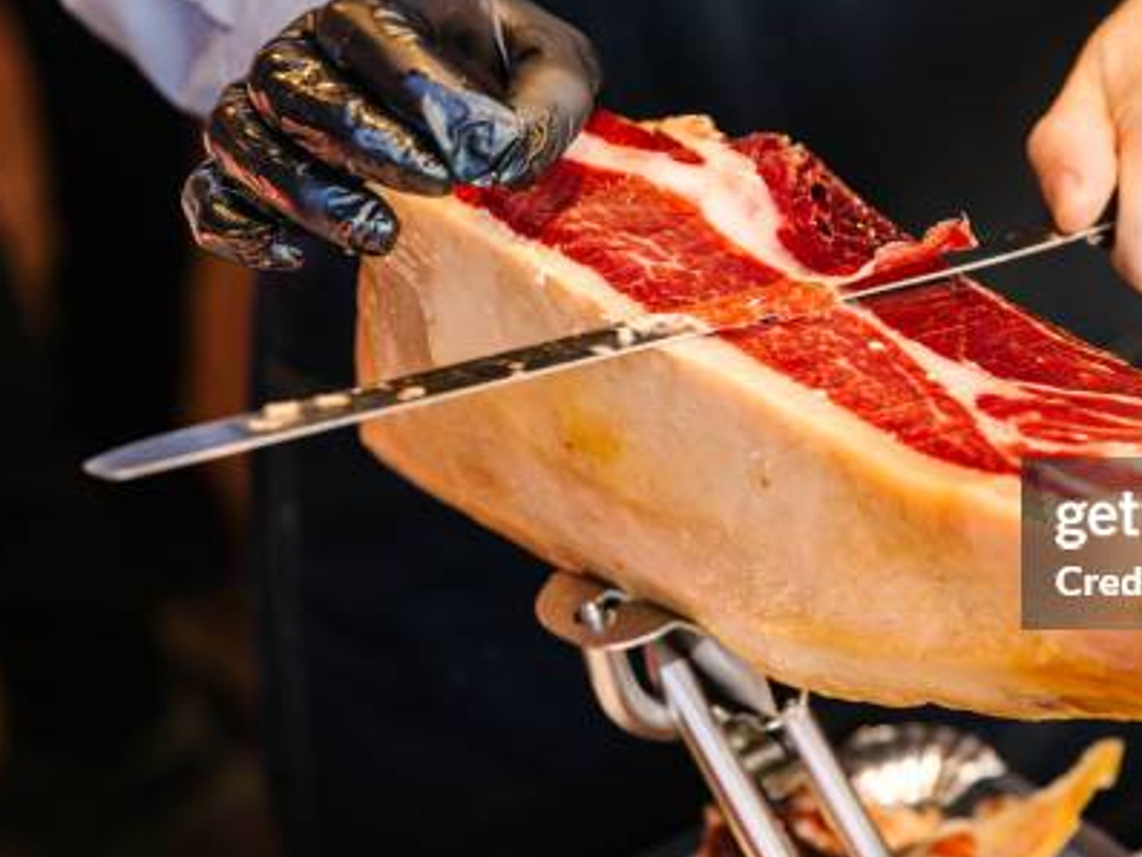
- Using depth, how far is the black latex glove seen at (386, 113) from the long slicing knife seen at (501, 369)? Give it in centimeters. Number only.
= 8.9
